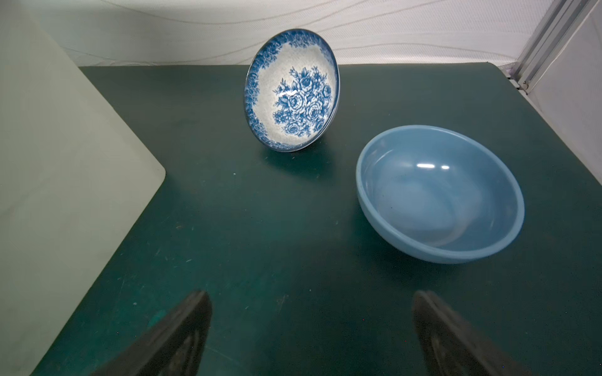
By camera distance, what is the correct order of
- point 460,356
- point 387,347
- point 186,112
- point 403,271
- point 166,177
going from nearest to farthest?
point 460,356 < point 387,347 < point 403,271 < point 166,177 < point 186,112

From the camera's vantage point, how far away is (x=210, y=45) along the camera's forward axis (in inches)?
15.94

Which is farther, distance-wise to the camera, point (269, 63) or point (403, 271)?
point (269, 63)

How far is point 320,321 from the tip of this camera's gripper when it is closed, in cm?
7.2

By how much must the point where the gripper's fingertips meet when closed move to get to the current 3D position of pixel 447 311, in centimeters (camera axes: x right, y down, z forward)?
(5.3, -0.7, -1.7)

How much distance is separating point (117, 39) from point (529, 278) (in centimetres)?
71.1

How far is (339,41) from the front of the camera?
0.361 m

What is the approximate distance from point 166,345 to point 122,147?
0.651ft

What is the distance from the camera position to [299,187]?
22.7 centimetres

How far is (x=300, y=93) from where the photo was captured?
0.259 meters

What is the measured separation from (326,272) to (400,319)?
60 millimetres

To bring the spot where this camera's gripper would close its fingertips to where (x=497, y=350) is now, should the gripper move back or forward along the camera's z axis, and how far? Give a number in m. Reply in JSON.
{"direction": "back", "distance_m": 0.032}

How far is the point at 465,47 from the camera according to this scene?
0.340 meters

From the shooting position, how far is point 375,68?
37.1 centimetres

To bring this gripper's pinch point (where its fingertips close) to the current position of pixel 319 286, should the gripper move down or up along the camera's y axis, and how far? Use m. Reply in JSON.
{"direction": "down", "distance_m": 0.024}

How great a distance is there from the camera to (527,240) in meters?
0.183

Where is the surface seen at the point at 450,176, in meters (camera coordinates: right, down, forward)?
(0.140, -0.008, 0.203)

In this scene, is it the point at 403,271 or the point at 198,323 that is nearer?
the point at 198,323

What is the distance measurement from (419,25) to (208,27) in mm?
361

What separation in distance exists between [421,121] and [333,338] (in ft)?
0.861

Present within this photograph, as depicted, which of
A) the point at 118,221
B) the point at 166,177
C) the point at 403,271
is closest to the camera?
the point at 403,271

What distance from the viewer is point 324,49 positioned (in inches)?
9.05

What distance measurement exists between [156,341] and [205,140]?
25.5 centimetres

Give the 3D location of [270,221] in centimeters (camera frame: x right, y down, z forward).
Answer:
(-3.2, 3.3, 20.4)

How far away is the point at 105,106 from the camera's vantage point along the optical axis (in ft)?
0.599

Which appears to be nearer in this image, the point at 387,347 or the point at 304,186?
the point at 387,347

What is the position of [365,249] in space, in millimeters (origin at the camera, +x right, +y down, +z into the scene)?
(53, 52, 182)
